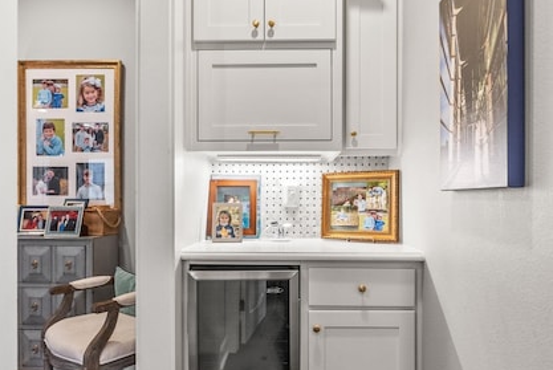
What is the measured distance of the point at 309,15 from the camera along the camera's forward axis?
6.72 feet

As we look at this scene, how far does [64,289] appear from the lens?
2328 mm

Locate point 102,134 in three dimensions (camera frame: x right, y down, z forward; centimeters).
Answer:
(-115, -33, 294)

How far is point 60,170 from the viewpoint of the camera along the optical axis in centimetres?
293

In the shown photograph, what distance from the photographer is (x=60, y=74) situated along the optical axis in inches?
116

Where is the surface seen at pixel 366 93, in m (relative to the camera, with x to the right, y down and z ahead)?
(0.44, -0.45, 2.14)

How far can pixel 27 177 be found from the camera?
9.64 feet

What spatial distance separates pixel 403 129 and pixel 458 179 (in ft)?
2.73

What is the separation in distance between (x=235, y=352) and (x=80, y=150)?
6.03 ft

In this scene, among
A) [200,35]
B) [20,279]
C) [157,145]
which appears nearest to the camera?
[157,145]

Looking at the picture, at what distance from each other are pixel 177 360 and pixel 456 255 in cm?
116

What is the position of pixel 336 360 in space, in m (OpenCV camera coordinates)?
(0.25, 0.74, 1.80)

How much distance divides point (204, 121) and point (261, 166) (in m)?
0.51

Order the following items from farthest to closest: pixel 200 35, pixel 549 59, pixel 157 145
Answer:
pixel 200 35, pixel 157 145, pixel 549 59

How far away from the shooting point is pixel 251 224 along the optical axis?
2.38 metres

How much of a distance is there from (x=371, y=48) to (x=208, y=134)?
2.95 feet

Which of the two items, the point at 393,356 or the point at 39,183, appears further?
the point at 39,183

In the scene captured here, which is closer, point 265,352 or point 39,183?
point 265,352

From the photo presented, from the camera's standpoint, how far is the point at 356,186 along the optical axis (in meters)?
2.29

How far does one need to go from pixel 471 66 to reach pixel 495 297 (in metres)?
0.64

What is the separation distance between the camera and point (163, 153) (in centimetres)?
173

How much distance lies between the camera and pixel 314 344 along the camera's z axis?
180 cm

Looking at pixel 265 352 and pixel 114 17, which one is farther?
pixel 114 17
